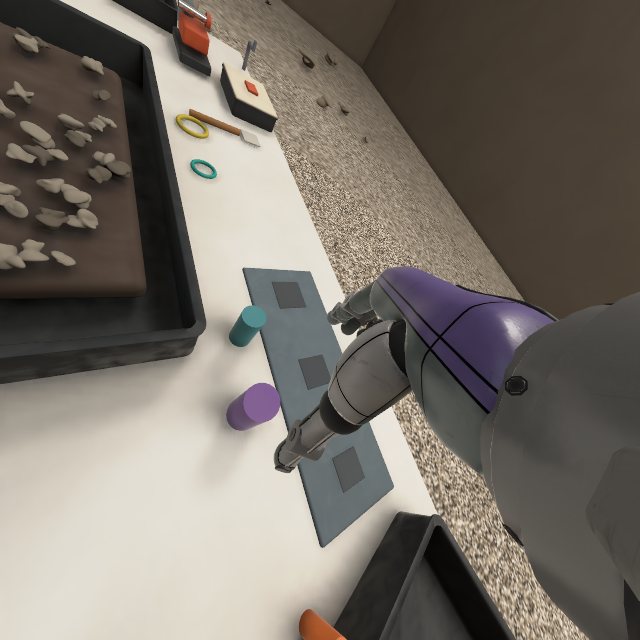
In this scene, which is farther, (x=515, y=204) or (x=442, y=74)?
(x=442, y=74)

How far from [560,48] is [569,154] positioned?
732 mm

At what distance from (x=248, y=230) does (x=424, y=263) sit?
89.0 centimetres

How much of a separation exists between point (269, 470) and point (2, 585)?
0.282 metres

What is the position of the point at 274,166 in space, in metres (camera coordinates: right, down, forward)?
(-0.162, -0.545, 0.848)

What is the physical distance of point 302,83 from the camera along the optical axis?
146.2cm

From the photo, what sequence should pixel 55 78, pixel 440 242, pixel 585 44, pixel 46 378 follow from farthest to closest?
pixel 585 44 > pixel 440 242 > pixel 55 78 > pixel 46 378

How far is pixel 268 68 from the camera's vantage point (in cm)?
127.5

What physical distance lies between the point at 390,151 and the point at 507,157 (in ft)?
3.179

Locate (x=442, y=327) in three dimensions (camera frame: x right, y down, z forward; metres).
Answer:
(0.035, 0.002, 0.069)

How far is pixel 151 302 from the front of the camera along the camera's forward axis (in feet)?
1.367

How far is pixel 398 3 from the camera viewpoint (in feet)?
8.291

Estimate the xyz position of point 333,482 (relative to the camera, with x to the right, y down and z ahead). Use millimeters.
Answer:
(25, 301, 443)

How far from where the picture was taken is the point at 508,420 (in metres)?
0.045

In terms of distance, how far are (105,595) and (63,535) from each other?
0.080 m

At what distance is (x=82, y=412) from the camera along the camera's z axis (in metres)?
0.317

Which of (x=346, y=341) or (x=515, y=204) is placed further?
(x=515, y=204)

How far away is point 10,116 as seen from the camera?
1.193 feet

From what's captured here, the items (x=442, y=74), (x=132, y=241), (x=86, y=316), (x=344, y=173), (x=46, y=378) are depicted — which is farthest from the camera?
(x=442, y=74)

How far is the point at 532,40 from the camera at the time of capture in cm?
175.5

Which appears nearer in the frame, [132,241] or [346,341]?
[132,241]

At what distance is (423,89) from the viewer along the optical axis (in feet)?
7.850

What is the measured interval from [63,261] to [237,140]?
0.720m
